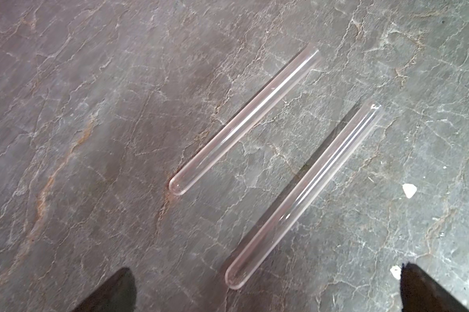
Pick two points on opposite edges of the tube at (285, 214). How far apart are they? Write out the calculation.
Actual span ≈ 15.9 cm
Endpoints: (227, 285), (378, 104)
Span in pixels = sqrt((378 - 227)^2 + (285 - 104)^2) = 236 px
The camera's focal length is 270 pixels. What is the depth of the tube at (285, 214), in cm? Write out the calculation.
Distance = focal length * actual span / span in pixels = 270 * 15.9 / 236 = 18.2 cm
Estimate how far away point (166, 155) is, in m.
0.215
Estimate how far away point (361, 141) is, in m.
0.193
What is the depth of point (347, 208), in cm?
18.0
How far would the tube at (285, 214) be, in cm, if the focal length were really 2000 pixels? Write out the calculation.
Distance = focal length * actual span / span in pixels = 2000 * 15.9 / 236 = 134.7 cm
